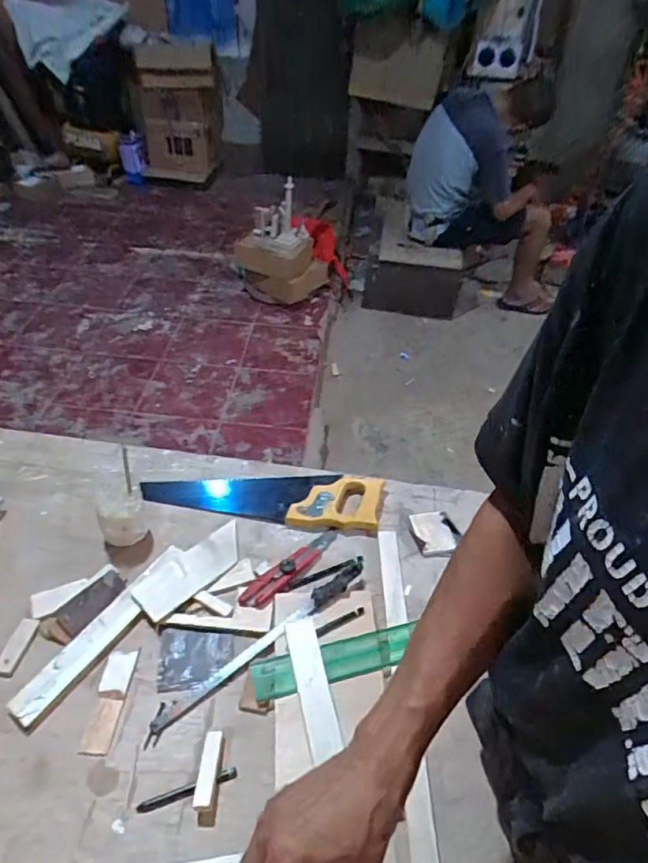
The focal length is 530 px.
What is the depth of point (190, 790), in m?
0.544
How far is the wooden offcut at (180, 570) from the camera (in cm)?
72.5
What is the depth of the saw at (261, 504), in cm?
81.4
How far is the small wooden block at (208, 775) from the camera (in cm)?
55.9
